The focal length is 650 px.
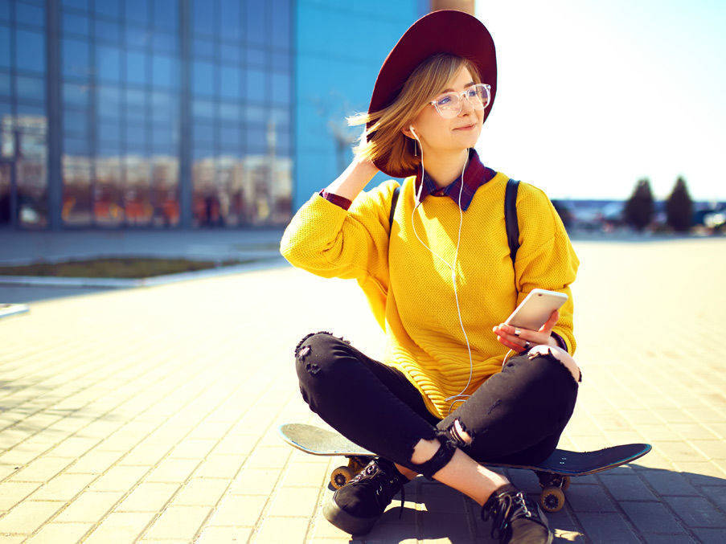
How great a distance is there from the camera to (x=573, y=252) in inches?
99.1

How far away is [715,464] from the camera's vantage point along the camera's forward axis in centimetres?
291

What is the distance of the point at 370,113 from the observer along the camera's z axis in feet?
8.52

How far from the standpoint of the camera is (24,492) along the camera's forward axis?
2606mm

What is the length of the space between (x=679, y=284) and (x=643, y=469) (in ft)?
27.9

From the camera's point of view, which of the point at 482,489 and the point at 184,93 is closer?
the point at 482,489

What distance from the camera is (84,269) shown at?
37.0 feet

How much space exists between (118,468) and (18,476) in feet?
1.30

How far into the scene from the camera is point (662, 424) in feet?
11.5

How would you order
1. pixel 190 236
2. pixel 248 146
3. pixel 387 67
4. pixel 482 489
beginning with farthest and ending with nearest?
pixel 248 146, pixel 190 236, pixel 387 67, pixel 482 489

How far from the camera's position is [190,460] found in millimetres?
2989

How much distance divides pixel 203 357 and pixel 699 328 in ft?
16.2

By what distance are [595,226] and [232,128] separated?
22508 millimetres

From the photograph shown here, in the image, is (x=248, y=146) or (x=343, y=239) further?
(x=248, y=146)

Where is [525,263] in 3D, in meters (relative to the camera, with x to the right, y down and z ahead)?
(0.61, -0.03, 2.40)

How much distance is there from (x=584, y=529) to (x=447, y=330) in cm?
87

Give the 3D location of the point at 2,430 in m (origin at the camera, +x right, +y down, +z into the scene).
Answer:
(-1.86, 0.82, 3.36)

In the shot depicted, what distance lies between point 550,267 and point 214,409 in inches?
89.2

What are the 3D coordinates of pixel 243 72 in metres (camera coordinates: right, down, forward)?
(-5.51, -9.19, 29.84)

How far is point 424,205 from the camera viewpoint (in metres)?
2.62

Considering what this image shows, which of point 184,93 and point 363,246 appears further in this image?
point 184,93

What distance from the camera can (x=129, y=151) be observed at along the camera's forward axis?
27.2 metres

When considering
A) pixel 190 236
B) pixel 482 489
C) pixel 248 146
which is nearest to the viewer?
pixel 482 489
